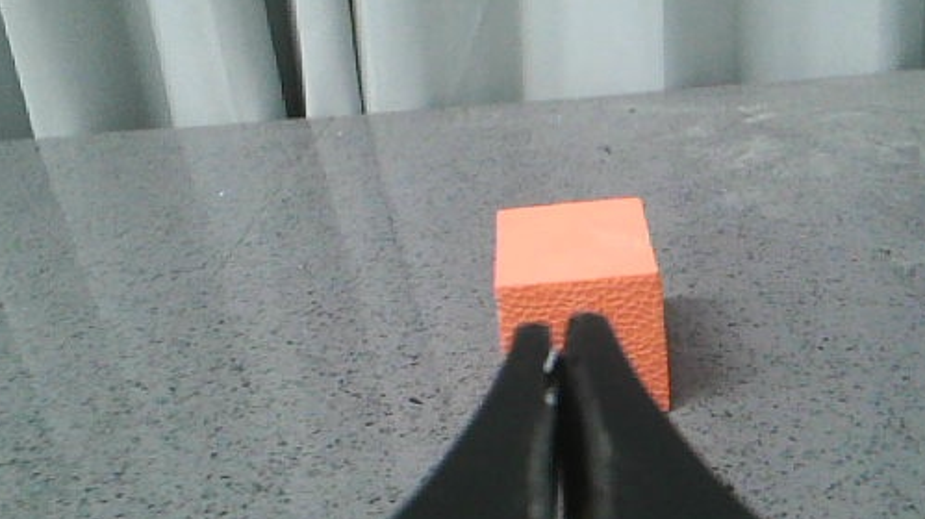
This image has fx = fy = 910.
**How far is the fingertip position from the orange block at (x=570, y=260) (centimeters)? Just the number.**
21.3

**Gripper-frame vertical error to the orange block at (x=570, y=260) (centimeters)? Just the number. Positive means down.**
8.6

